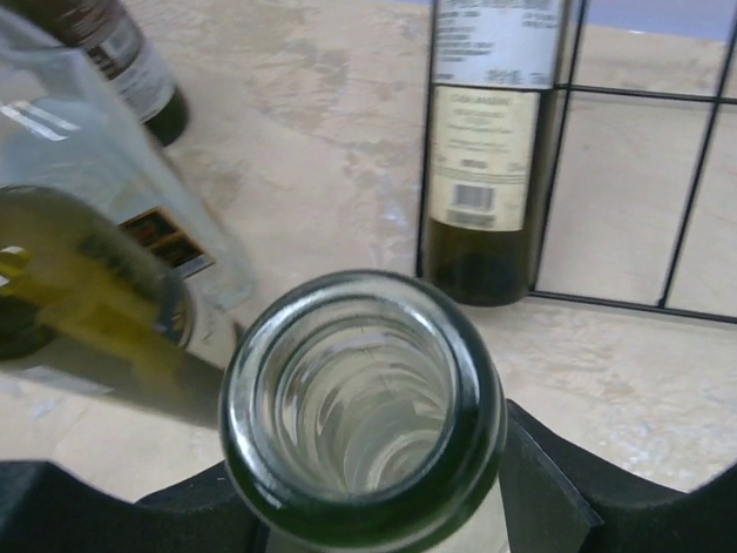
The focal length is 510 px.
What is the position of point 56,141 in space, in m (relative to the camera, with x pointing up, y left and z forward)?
(0.058, 0.133, 0.232)

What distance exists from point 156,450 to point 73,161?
0.703 feet

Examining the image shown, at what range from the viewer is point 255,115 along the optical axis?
478 mm

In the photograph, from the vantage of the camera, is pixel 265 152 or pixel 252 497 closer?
pixel 252 497

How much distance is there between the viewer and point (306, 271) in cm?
40.3

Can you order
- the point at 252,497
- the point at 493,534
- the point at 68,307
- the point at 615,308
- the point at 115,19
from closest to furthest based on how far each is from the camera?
the point at 252,497
the point at 68,307
the point at 493,534
the point at 615,308
the point at 115,19

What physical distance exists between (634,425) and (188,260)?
302mm

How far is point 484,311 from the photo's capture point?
363mm

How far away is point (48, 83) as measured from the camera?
232 millimetres

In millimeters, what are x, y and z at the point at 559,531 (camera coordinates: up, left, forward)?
(-37, -28, 71)

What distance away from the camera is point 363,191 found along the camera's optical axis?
0.42 m

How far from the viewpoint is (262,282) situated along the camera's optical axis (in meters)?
0.41

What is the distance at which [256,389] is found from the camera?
7.8 centimetres

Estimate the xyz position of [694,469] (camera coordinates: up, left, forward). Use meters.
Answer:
(-0.121, -0.204, 0.296)

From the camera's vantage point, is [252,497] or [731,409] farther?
[731,409]

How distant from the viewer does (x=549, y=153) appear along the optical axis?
0.29 metres

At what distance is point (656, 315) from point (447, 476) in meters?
0.33

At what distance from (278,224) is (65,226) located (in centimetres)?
22.4

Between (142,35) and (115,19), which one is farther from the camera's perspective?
(142,35)

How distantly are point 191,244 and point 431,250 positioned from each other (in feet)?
0.48

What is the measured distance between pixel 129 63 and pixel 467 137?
28.1cm

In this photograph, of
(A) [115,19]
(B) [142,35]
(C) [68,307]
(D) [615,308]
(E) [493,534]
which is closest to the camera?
(C) [68,307]

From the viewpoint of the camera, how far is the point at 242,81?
1.637 feet
